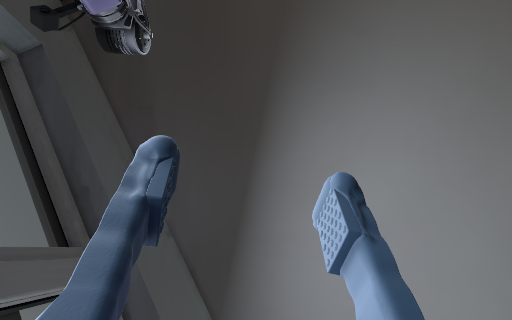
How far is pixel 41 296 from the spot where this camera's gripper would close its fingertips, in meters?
0.607

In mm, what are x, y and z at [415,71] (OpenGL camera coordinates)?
(822, 456, -1514)

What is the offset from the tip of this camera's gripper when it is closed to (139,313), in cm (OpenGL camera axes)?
(-29.2, -37.7, -60.7)

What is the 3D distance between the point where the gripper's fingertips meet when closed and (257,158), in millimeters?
1247

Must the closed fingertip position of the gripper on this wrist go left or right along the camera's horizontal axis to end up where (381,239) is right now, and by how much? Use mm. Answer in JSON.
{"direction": "right", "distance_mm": 48}

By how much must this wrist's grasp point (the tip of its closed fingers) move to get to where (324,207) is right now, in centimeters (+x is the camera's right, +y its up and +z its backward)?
(3.3, -1.0, 0.4)

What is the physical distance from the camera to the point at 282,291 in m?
1.216

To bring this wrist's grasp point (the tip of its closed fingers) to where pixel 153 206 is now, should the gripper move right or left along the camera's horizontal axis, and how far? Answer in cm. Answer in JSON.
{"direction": "left", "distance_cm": 3.0}

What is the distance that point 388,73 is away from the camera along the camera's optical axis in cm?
151.2

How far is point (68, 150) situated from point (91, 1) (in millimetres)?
623

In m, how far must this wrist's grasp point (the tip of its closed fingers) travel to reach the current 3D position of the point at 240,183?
1.218

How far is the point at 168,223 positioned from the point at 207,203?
0.190m

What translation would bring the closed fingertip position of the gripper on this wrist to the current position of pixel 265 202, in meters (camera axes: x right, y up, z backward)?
(0.045, -0.180, -1.187)

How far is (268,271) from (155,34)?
4.387 ft

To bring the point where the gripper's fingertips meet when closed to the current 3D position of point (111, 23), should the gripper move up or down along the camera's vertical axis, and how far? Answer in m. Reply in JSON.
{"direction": "up", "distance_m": 0.214}

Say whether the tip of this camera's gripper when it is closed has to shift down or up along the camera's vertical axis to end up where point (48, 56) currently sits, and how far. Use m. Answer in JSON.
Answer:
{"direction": "up", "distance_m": 0.353}

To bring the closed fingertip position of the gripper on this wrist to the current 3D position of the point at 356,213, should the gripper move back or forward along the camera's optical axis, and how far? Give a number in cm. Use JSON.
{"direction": "back", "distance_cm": 2.2}

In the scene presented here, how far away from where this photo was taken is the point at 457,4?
1.637 metres

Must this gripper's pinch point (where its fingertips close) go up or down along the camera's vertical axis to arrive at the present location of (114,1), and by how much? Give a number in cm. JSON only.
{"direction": "up", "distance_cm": 22.3}

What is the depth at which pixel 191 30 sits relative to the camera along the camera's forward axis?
159.2cm
